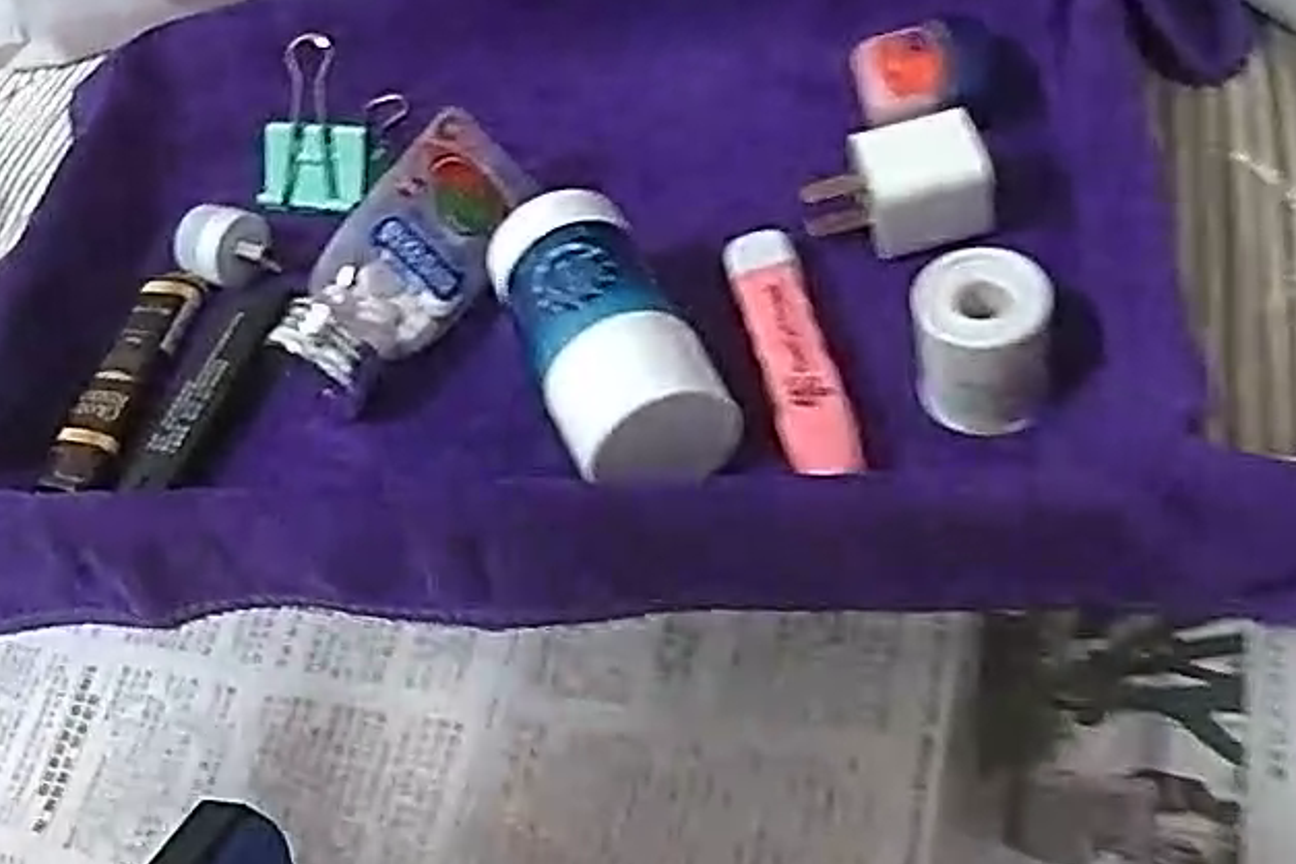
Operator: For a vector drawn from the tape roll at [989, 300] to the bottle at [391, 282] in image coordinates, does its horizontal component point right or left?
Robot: left
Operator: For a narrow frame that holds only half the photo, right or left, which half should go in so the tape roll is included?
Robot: right
